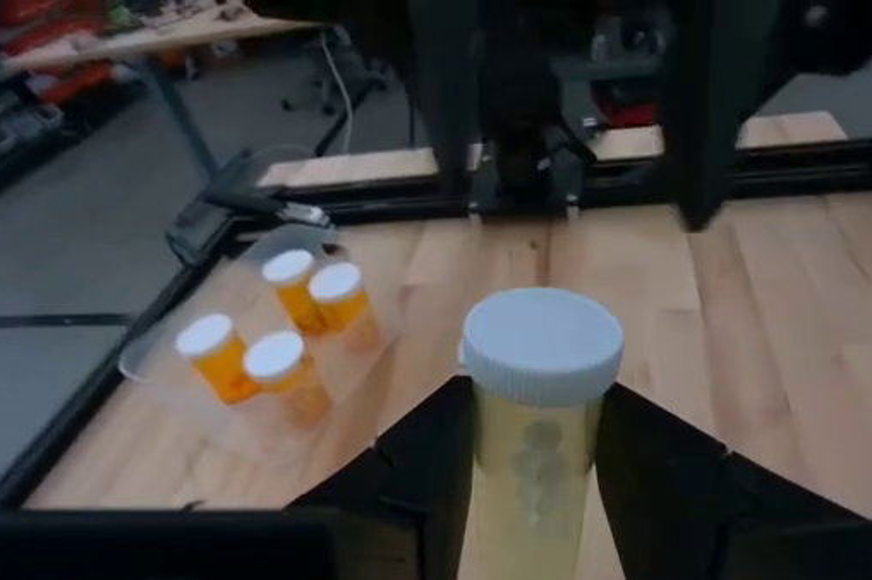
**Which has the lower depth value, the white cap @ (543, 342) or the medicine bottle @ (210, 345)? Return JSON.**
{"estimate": "white cap"}

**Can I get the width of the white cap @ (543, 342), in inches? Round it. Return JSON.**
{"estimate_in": 1}

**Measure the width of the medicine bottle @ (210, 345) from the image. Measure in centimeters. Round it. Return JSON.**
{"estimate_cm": 4}

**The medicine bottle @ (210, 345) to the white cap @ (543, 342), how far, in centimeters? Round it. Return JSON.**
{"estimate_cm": 41}

